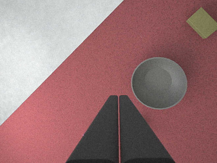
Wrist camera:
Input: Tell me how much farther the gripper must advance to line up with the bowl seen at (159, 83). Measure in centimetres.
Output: 22 centimeters.
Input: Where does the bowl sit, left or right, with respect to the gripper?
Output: Right.
